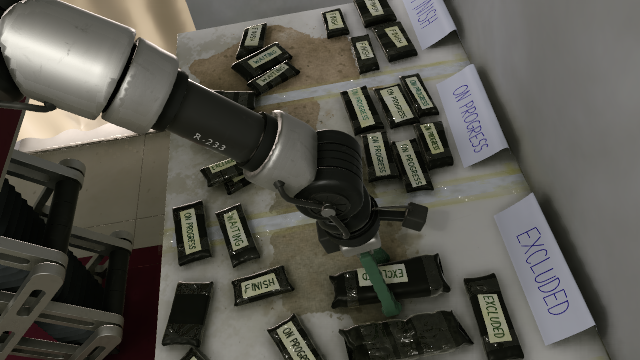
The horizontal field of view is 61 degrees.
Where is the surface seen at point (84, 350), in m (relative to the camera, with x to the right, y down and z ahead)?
(-0.496, 0.359, 1.137)

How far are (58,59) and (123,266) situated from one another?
0.88 meters

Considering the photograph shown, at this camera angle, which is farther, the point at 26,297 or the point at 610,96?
the point at 26,297

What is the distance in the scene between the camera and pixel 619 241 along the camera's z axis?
0.62 metres

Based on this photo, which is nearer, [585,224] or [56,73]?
[56,73]

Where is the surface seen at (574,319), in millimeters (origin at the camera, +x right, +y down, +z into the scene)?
(327, 179, 694)

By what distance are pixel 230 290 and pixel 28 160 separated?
48.1 cm

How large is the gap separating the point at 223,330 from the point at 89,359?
1.966 feet

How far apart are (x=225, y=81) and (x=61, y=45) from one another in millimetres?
707

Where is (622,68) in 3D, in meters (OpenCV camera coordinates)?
(0.310, -0.114, 0.553)

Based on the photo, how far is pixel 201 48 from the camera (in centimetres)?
119.5

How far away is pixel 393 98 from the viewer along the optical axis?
1.00 metres

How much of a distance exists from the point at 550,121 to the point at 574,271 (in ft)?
0.69

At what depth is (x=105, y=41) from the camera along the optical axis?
16.72 inches

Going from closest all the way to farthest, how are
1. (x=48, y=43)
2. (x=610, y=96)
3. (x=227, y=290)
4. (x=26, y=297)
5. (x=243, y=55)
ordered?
(x=48, y=43)
(x=610, y=96)
(x=227, y=290)
(x=26, y=297)
(x=243, y=55)

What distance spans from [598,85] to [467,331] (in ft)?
1.16

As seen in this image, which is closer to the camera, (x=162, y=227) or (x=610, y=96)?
(x=610, y=96)

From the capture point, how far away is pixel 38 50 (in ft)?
1.35

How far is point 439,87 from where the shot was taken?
3.368 feet

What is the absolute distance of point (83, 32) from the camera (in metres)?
0.42

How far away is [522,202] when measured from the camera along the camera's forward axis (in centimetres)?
81.2

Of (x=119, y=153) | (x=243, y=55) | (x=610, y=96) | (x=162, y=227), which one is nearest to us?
(x=610, y=96)

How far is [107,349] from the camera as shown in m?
1.15
